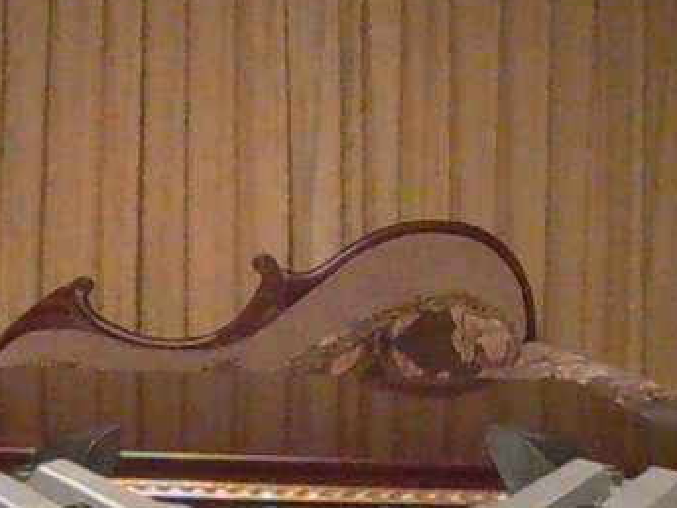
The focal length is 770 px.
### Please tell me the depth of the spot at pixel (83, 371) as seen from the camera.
1130 millimeters.

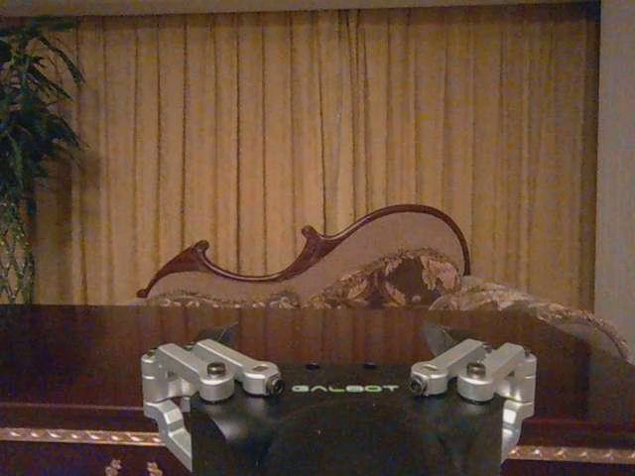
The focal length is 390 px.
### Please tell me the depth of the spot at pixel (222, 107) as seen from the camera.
2522 millimeters.

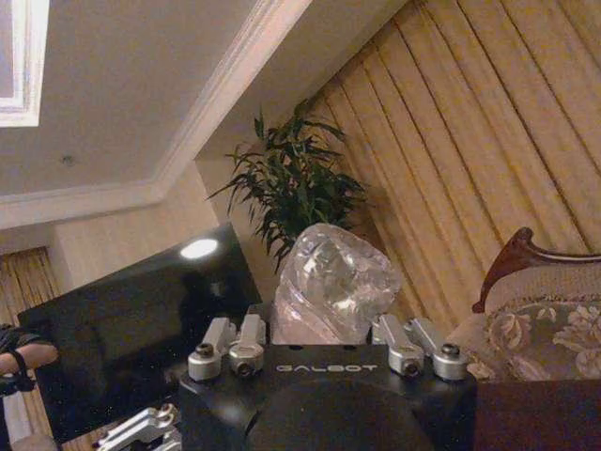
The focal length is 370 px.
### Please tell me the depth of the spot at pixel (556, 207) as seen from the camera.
1883 millimeters.

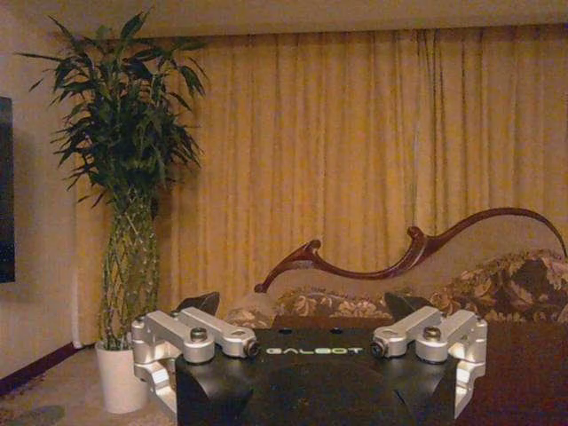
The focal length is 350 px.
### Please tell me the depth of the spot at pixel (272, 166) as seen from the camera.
2541 millimeters.

